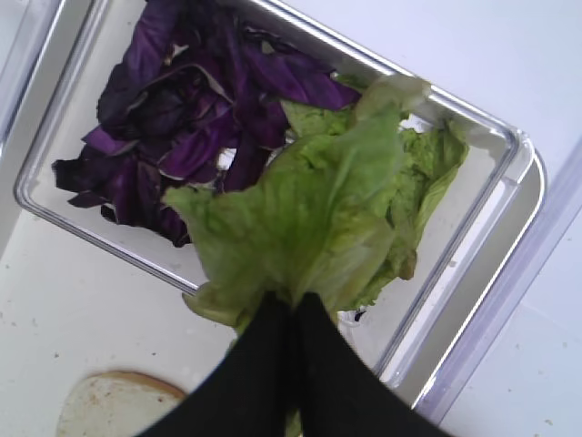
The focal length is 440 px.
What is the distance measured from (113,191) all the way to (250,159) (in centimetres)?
7.2

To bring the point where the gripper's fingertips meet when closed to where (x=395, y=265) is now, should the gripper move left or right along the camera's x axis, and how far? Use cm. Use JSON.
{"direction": "right", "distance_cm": 4.9}

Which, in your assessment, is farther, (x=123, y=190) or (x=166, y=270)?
(x=166, y=270)

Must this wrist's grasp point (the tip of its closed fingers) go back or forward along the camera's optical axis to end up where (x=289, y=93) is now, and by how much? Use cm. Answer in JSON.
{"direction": "forward", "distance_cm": 10.4}

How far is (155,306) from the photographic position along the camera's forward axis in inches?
10.39

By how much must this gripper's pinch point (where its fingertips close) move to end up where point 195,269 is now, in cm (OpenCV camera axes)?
(-5.7, 0.5, 14.0)

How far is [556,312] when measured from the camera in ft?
0.835

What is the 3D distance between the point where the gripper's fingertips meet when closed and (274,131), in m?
0.128

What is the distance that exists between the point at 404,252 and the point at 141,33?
167 mm

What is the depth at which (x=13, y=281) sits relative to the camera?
0.873 ft

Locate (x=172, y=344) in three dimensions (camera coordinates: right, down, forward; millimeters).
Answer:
(-72, 83, 267)

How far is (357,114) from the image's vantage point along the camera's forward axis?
21.2 cm

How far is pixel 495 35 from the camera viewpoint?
0.234 m

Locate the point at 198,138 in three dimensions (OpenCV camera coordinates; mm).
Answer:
(-50, -34, 232)

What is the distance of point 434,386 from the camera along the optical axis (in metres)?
0.264

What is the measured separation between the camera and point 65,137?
251 mm

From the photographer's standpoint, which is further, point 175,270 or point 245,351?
point 175,270

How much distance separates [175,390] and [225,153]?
14.4 centimetres

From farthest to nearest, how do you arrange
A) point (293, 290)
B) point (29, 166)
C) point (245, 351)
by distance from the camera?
point (29, 166) > point (293, 290) > point (245, 351)

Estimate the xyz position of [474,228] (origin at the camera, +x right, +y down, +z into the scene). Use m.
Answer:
(0.100, 0.013, 0.247)

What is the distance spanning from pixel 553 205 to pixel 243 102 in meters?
0.177

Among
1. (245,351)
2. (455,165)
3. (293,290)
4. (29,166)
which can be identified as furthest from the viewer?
(29,166)

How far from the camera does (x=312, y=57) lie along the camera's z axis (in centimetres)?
22.6

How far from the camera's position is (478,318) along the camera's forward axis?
0.256 m

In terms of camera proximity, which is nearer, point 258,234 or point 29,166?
point 258,234

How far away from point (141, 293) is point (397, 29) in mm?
206
